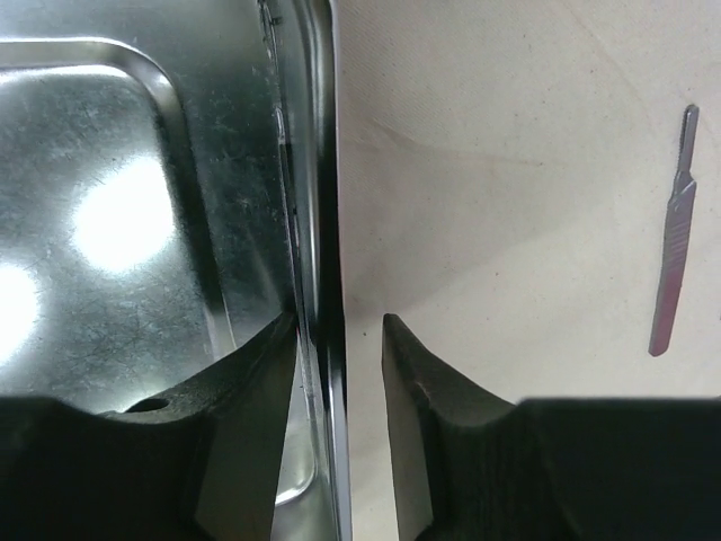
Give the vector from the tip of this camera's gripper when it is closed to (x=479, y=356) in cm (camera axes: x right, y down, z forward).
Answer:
(5.7, 1.7, 3.2)

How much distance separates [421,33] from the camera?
108 millimetres

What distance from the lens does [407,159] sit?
0.126 m

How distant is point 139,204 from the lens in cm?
11.6

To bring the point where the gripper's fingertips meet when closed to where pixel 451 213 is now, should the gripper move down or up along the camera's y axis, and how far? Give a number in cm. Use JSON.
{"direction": "up", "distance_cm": 3.7}

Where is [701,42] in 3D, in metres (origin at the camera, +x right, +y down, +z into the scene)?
(0.100, -0.066, 0.126)

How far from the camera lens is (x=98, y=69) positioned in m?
0.097

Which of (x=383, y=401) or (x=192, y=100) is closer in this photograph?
(x=192, y=100)

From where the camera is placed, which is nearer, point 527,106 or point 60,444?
point 60,444

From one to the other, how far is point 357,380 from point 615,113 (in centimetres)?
12.7

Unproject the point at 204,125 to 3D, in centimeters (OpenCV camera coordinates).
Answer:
(-3.7, -3.5, 10.6)

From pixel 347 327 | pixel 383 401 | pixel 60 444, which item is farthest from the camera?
pixel 383 401

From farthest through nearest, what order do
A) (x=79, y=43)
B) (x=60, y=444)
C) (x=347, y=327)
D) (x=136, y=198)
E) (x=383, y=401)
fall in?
(x=383, y=401) > (x=347, y=327) > (x=136, y=198) > (x=79, y=43) > (x=60, y=444)

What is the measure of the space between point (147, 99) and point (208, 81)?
16 millimetres

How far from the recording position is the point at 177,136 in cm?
10.7

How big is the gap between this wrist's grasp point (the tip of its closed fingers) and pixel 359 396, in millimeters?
44

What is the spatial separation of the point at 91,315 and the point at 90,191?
41mm

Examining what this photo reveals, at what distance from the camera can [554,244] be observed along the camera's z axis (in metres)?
0.157

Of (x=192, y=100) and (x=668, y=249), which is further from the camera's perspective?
(x=668, y=249)

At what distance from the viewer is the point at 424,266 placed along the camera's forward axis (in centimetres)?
14.9

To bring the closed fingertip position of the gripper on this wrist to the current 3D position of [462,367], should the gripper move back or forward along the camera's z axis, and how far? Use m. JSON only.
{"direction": "forward", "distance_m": 0.034}

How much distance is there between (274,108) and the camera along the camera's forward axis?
10.7 cm

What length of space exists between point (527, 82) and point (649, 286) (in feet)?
0.370

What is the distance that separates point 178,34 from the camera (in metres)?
0.096

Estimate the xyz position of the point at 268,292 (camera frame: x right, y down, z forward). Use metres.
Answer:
(-0.028, 0.008, 0.136)

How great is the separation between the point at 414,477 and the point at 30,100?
0.370 feet

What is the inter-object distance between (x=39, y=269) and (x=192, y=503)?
0.093m
